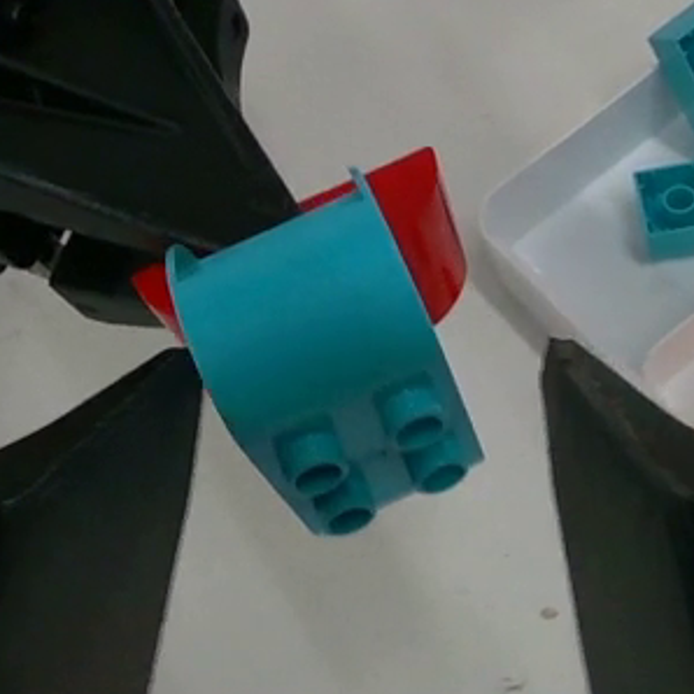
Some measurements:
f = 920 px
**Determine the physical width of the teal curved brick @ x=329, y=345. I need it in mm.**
31 mm

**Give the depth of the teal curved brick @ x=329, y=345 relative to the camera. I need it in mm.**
125 mm

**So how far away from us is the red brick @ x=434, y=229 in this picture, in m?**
0.175 m

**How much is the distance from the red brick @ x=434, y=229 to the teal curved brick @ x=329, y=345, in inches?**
2.2 in

